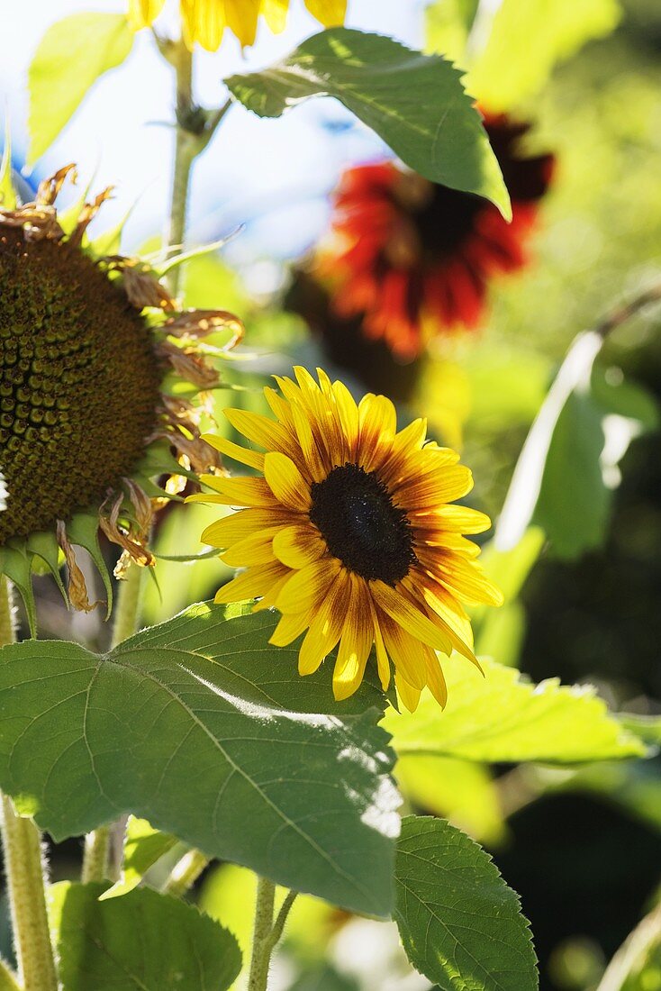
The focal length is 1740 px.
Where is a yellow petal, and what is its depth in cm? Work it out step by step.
Position in the image: (353, 642)
Opposite edges: (345, 697), (362, 578)
Size in pixels = sqrt((362 - 345)^2 + (697 - 578)^2) = 120 px
Physical size ≈ 4.5 cm
Distance from the camera = focal length * physical size / size in pixels = 1740 * 4.5 / 120 = 65.2 cm
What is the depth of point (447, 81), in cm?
71.0
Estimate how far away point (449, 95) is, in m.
0.703
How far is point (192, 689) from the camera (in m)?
0.618
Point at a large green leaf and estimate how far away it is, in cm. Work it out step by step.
Position in the image: (387, 103)
Opposite edges: (233, 76), (494, 157)
Size in pixels = sqrt((494 - 233)^2 + (157 - 76)^2) = 273 px
Physical size ≈ 11.2 cm
Distance from the camera = focal length * physical size / size in pixels = 1740 * 11.2 / 273 = 71.4 cm
